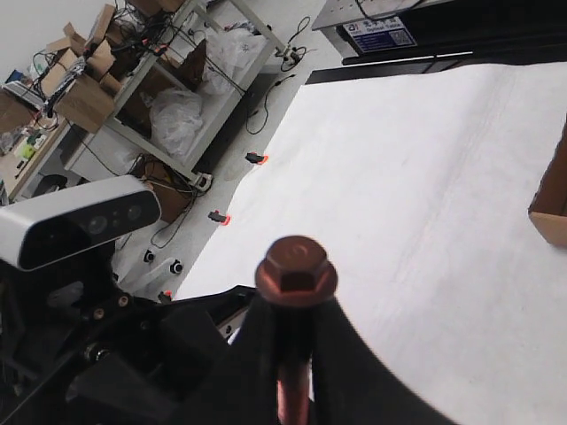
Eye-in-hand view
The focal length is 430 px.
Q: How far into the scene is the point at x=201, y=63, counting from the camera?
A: 2.664 metres
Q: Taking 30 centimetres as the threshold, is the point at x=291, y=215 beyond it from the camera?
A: yep
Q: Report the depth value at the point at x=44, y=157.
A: 2.429 metres
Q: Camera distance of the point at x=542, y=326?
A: 0.340 metres
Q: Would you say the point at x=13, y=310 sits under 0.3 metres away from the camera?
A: yep
